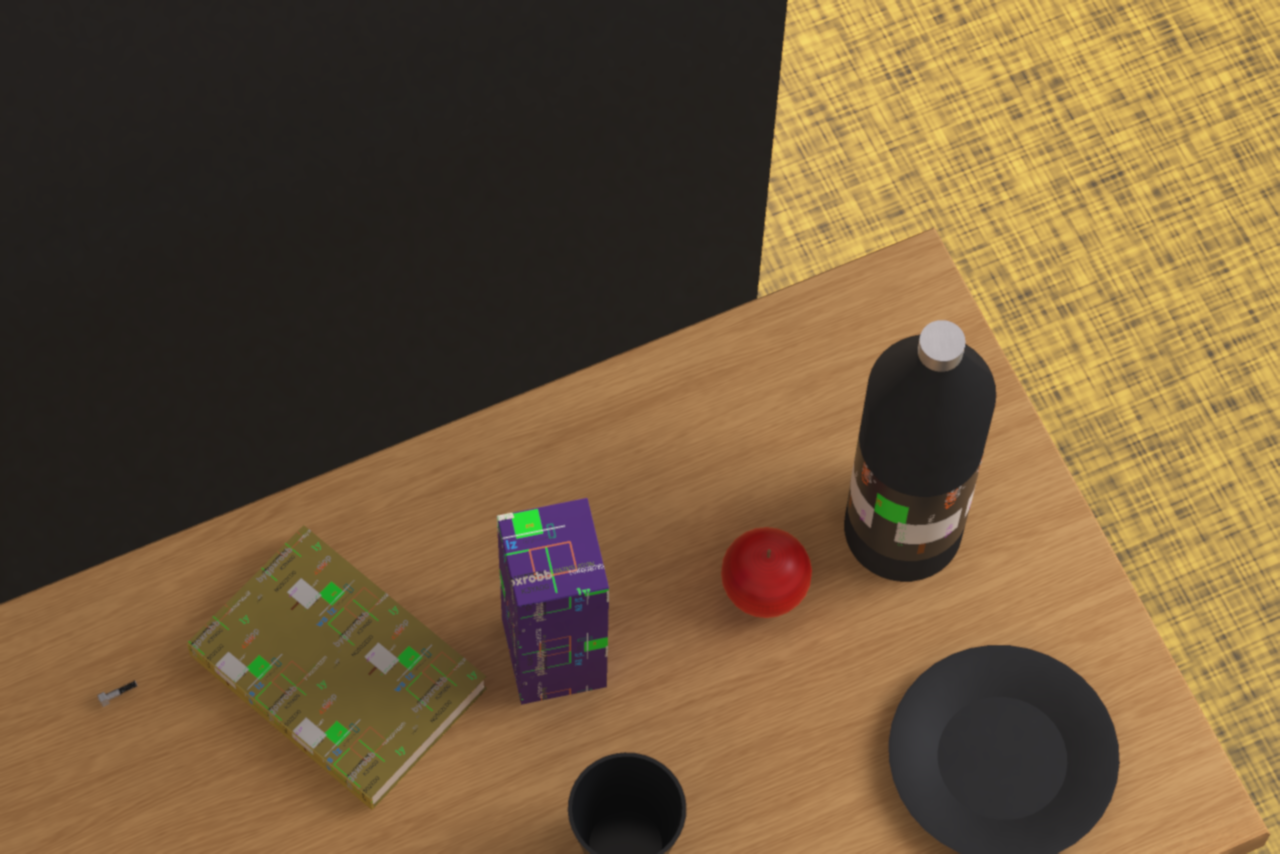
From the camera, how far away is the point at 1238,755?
3.297 m

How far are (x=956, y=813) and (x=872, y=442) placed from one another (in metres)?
0.285

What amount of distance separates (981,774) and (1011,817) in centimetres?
3.8

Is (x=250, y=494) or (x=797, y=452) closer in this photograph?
(x=797, y=452)

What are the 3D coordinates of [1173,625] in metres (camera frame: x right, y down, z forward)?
(0.498, 0.185, 3.350)

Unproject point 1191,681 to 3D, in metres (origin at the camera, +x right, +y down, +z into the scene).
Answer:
(0.511, 0.236, 3.327)

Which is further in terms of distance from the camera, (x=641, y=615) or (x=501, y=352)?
(x=501, y=352)

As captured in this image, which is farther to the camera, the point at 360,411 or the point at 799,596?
the point at 360,411

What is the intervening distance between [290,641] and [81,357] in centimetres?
46.6

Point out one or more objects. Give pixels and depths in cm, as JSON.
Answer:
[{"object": "plate", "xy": [1004, 752], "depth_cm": 257.1}, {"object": "bottle", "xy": [918, 453], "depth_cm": 242.6}]

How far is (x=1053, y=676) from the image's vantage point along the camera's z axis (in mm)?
2587

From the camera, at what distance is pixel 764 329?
2.715 meters

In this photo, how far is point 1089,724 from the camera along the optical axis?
2573mm

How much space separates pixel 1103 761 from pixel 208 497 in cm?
103.1

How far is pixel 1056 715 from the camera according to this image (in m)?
2.581

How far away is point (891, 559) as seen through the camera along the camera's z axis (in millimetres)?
2596

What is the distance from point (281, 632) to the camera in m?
2.578

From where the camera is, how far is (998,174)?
3.549 m
